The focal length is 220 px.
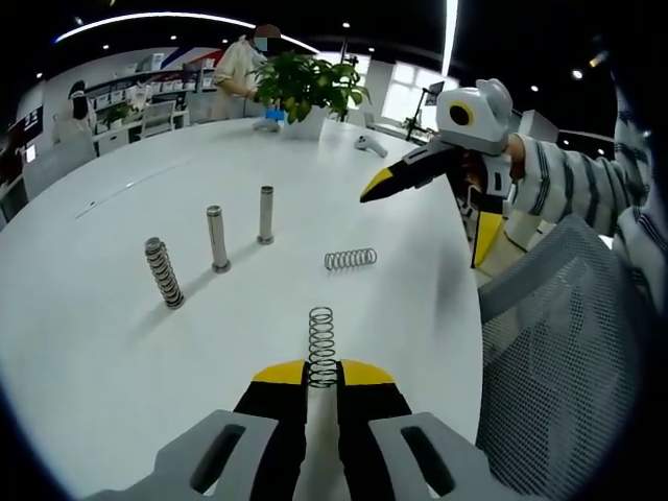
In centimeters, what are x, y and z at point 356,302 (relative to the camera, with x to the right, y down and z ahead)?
(2.4, 3.5, 18.2)

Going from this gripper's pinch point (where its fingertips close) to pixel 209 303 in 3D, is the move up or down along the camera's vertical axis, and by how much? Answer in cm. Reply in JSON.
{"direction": "up", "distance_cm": 2.5}

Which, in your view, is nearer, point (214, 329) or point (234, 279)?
point (214, 329)

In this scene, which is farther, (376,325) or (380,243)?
(380,243)

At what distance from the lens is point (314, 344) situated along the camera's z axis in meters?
0.141

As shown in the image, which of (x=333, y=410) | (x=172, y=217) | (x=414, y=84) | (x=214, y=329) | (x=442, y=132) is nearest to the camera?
(x=333, y=410)

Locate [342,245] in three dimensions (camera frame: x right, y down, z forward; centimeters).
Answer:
(1.6, -1.5, 24.0)

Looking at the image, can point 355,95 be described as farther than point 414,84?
No

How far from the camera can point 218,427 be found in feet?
0.147

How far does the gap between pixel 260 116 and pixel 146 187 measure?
1.265 metres

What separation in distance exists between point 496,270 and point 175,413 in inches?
103.78

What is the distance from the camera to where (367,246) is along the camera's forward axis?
248 mm

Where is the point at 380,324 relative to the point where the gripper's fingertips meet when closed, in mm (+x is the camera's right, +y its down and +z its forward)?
(38, -7, 53)

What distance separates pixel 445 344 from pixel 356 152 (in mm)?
633

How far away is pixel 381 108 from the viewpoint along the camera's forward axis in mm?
4203

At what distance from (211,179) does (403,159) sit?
302 mm

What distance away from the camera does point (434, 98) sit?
72.74 inches

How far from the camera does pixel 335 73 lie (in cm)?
49.8

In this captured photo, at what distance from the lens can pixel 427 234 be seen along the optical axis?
0.998ft

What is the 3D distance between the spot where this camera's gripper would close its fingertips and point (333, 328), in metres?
0.043

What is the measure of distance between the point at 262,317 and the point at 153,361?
0.090 metres

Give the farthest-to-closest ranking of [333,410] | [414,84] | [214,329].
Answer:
[414,84], [214,329], [333,410]

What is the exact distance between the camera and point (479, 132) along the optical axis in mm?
148

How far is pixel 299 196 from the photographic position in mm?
313

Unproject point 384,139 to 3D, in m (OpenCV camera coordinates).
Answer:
(0.350, -0.746, 1.189)

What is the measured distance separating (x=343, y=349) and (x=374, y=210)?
0.233 meters

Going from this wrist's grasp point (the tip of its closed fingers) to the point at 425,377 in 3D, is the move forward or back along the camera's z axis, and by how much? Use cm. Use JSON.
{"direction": "forward", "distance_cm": 2.0}
